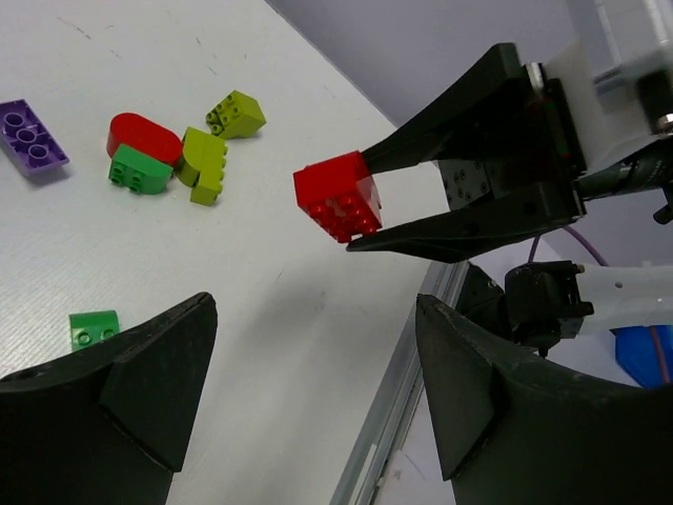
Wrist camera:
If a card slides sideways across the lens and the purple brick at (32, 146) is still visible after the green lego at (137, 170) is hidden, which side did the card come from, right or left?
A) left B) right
B) right
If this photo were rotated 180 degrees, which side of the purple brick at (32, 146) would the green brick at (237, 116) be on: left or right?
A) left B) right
A) left
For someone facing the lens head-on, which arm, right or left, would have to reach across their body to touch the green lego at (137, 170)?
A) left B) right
A) left
